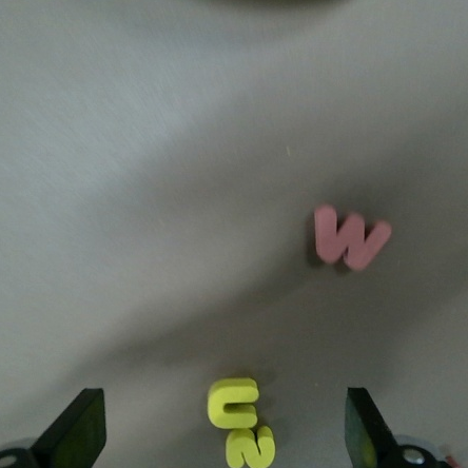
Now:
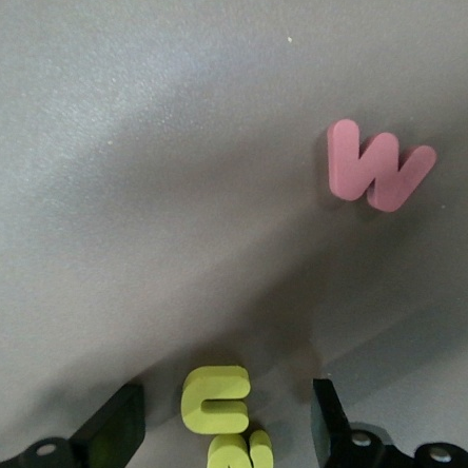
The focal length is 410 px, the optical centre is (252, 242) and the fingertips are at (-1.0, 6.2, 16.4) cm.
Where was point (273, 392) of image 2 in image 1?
[275, 398]
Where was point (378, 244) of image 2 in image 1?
[351, 291]
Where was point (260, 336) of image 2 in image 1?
[266, 357]
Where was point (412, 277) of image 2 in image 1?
[375, 315]
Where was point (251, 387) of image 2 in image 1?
[259, 394]
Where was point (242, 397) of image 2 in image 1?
[252, 401]
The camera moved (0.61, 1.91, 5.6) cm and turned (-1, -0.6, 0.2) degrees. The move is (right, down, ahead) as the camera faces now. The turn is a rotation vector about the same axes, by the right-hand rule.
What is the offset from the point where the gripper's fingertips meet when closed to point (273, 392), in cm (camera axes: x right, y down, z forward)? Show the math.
In image 1: (275, 398)
Lens distortion: small
Without the rotation = (275, 398) rotated by (1, 0.6, -0.2) degrees = (280, 390)
Shift in x = 280 - 273 = 7 px, too small to triangulate
Depth ≈ 15.3 cm
Right of the camera = (x - centre x) × depth / focal length = (273 - 252) × 15.3 / 410 = 0.8 cm
Down from the camera = (y - centre y) × depth / focal length = (392 - 242) × 15.3 / 410 = 5.6 cm
Offset = (right, down, depth) - fingertips = (0.8, 5.6, 15.3) - (-1.0, 6.2, 16.4) = (1.8, -0.6, -1.1) cm
Between the fingers? yes
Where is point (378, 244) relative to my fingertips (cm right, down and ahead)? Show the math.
In image 1: (351, 291)
Lens distortion: small
Without the rotation = (351, 291) rotated by (1, 0.6, -0.2) degrees = (356, 284)
Shift in y = 284 - 244 = 40 px
Pixels from centre = 284 - 242 = 42 px
Depth = (focal length × move down - pixels from centre × move ahead) / shift = (410 × 1.91 - 42 × 5.6) / 40 = (783.1 - 235.2) / 40 = 547.9 / 40 = 13.7 cm
Right of the camera = (x - centre x) × depth / focal length = (378 - 252) × 13.7 / 410 = 4.2 cm
Down from the camera = (y - centre y) × depth / focal length = (244 - 242) × 13.7 / 410 = 0.1 cm
Offset = (right, down, depth) - fingertips = (4.2, 0.1, 13.7) - (-1.0, 6.2, 16.4) = (5.2, -6.1, -2.7) cm
Between the fingers? no
